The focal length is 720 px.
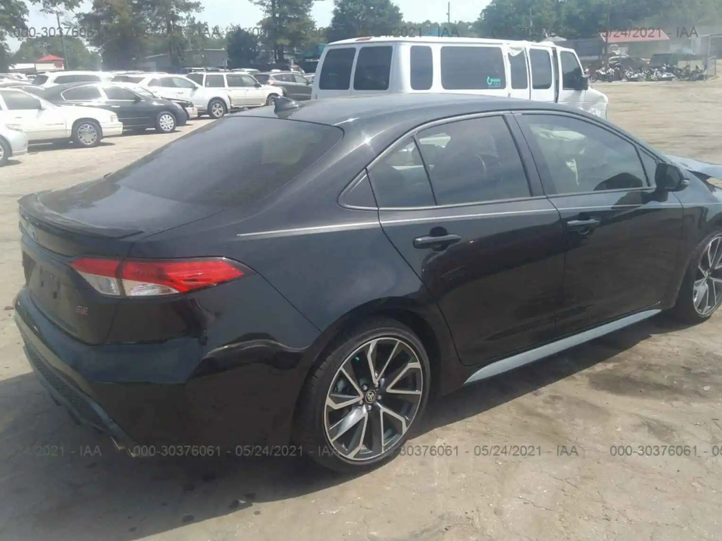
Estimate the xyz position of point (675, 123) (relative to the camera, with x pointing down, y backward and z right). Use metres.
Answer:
(-4.29, -21.07, 9.20)

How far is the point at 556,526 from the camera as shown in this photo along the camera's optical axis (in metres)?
3.03

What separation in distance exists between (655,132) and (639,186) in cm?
1572

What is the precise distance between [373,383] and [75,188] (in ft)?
6.26

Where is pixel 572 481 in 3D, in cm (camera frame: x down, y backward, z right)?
(99, -336, 99)

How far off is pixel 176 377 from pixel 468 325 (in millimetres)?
1502

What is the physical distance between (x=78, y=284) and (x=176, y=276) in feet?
1.59

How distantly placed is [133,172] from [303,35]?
6598cm

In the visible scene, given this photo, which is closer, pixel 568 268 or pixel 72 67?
pixel 568 268

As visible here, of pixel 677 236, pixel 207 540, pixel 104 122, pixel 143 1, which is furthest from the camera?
pixel 143 1

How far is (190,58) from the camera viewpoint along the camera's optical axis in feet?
210

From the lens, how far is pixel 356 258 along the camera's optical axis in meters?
3.16

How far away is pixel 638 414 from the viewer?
3.96 metres

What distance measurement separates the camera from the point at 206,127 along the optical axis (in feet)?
14.1

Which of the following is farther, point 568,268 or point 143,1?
point 143,1

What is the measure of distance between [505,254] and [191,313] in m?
1.69

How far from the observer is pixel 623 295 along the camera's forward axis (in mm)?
4398

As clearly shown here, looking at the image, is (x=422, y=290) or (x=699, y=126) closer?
(x=422, y=290)

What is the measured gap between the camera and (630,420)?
390 cm

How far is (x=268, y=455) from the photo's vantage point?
3549 millimetres

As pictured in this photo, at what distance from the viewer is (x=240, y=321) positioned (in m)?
2.87

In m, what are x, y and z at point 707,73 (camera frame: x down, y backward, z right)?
(-14.63, -53.51, 25.72)

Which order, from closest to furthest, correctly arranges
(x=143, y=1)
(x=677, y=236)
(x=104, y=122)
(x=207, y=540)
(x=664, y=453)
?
(x=207, y=540), (x=664, y=453), (x=677, y=236), (x=104, y=122), (x=143, y=1)
